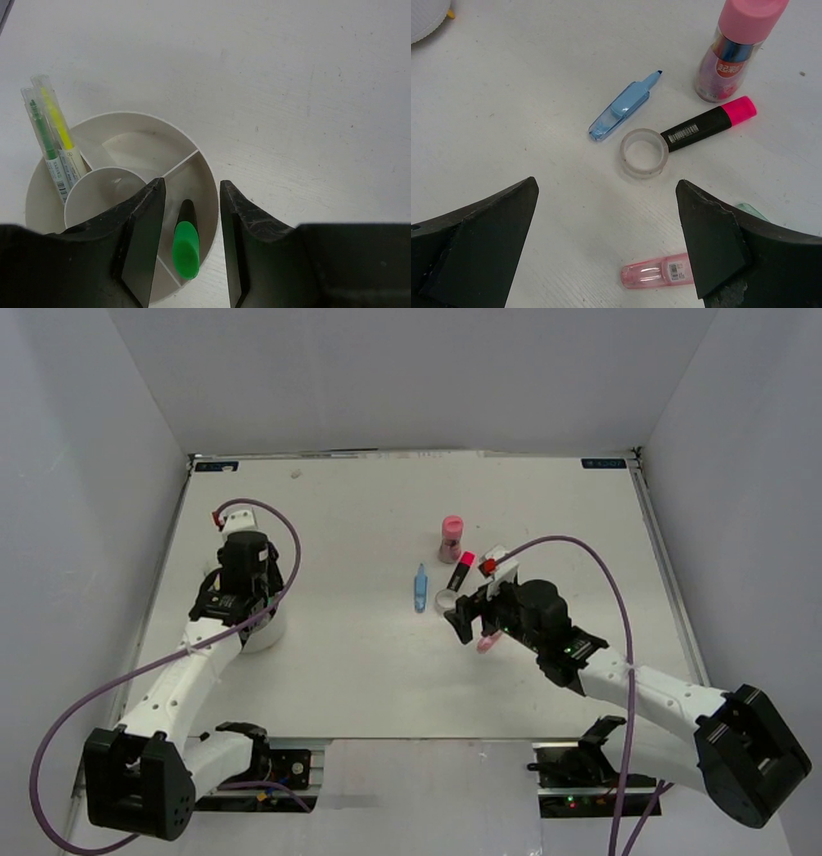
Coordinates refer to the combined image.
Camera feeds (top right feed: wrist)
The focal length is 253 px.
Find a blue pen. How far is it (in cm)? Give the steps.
Pixel: (620, 109)
Endpoints: (591, 138), (661, 69)
Size in pixels = √((661 - 591)² + (138 - 69)²) = 98 px
Real size ≈ 11.9 cm
Distance from the camera = focal length × real size / size in pixels = 253 × 11.9 / 98 = 30.7 cm
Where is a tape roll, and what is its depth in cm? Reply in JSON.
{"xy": [643, 172], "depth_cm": 25.4}
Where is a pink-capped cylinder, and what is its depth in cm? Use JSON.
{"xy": [732, 51], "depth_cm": 21.5}
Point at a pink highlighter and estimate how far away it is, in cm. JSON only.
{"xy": [658, 273], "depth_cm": 22.9}
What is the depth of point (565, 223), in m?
0.26
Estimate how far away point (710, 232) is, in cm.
9.8
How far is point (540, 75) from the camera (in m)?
0.32
